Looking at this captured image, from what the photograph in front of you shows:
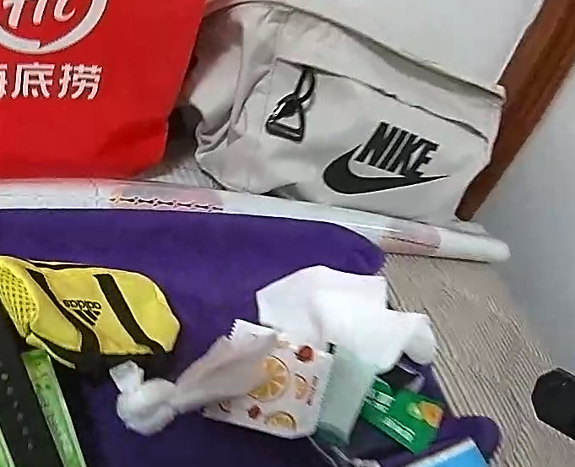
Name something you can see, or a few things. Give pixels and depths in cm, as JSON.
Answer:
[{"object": "fruit-print packet", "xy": [277, 390], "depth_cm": 27.9}, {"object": "knotted tissue", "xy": [150, 407], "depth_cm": 23.5}, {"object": "purple towel", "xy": [150, 255], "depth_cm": 33.9}, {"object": "red paper bag", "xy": [40, 19], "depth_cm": 29.5}, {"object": "rolled sheet", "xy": [235, 204], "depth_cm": 38.9}, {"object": "white cloth", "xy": [336, 306], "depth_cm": 31.9}]

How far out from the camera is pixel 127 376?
0.774 ft

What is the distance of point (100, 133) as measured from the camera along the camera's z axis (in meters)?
0.37

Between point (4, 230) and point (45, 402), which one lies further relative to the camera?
point (4, 230)

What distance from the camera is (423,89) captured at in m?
0.48

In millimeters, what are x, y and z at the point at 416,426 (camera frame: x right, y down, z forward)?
(83, 109, 294)

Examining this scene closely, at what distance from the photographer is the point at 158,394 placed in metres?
0.24

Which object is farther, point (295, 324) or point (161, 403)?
point (295, 324)

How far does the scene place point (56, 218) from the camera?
1.001 ft

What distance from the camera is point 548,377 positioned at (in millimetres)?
159

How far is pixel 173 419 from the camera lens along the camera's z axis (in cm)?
25.9

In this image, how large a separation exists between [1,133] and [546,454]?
0.52 metres

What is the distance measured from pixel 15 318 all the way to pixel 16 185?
146 millimetres

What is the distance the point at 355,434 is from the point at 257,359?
0.243 feet

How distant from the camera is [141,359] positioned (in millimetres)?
248

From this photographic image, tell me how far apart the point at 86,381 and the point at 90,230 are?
0.11 m

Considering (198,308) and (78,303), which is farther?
(198,308)

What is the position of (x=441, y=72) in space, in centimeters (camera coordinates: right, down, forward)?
(15.6, -16.2, 48.1)
